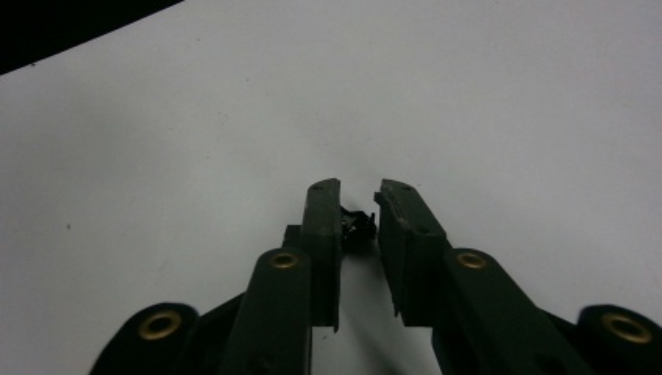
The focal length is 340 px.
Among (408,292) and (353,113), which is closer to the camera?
(408,292)

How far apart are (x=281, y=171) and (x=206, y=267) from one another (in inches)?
1.68

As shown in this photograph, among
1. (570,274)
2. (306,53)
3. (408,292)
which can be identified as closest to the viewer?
(408,292)

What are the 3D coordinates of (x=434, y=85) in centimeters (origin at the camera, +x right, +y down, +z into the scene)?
(4.6, -4.5, 14.6)

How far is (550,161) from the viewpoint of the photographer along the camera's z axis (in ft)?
0.406

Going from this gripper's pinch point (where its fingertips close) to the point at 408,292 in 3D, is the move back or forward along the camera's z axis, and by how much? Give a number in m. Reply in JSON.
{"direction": "back", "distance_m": 0.043}

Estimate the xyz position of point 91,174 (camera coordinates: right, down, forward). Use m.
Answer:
(-0.092, -0.005, 0.130)

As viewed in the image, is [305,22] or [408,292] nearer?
[408,292]

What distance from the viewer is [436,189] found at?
0.120 m

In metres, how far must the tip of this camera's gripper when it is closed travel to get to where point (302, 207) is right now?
0.020

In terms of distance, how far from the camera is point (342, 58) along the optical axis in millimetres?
158

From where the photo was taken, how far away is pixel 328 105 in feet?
0.469

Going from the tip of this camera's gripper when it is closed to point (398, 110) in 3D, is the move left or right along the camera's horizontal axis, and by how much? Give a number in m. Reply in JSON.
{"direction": "right", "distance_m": 0.020}

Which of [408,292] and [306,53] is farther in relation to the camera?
[306,53]

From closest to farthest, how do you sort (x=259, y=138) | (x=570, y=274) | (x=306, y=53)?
(x=570, y=274) → (x=259, y=138) → (x=306, y=53)

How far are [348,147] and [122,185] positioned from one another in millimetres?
87

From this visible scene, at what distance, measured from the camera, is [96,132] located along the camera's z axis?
0.462 ft

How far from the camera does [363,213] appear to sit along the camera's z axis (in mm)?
107

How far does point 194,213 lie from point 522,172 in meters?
0.118

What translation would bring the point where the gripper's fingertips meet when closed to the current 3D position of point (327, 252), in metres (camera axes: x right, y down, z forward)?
(-0.010, 0.004, -0.048)

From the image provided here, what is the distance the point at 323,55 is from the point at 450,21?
0.221 feet

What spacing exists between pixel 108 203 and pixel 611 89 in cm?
20.5

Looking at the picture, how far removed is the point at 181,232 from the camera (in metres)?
0.116

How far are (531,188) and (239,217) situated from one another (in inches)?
4.05

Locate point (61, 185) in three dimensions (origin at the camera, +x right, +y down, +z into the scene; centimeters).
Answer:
(-10.2, -0.1, 12.8)

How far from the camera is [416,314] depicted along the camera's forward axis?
2.80 inches

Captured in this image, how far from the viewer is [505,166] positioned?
0.124m
